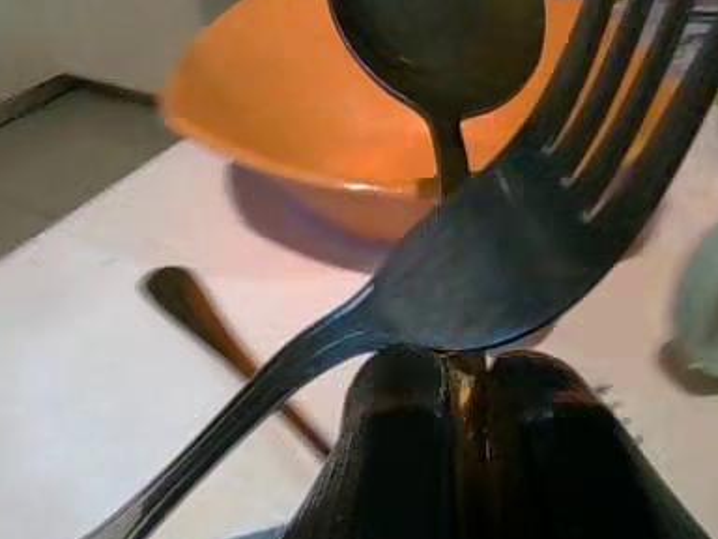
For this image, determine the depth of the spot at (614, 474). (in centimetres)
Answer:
6.6 cm.
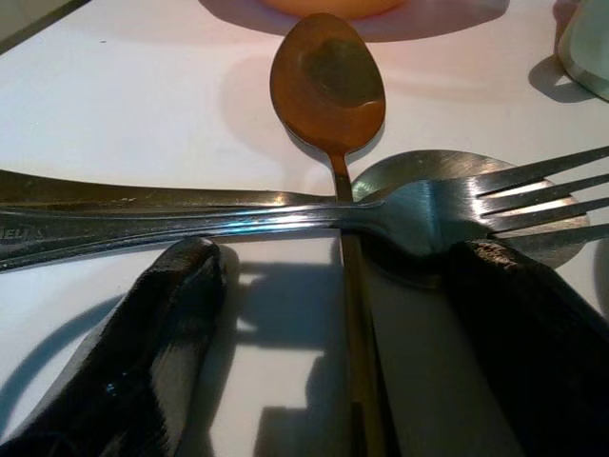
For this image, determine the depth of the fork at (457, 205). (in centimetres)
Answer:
10.5 cm.
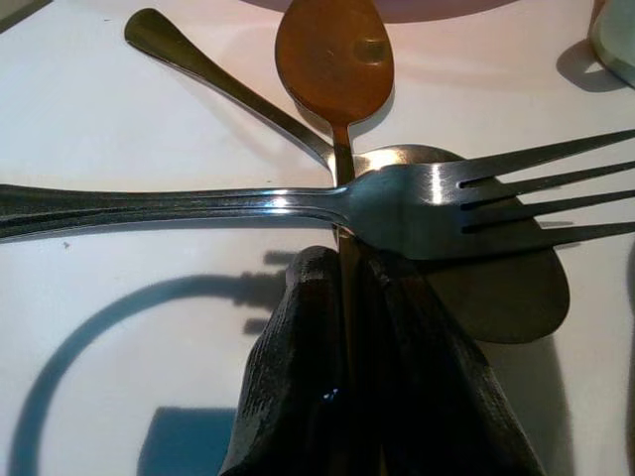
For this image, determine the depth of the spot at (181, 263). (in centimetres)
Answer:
10.8 cm.
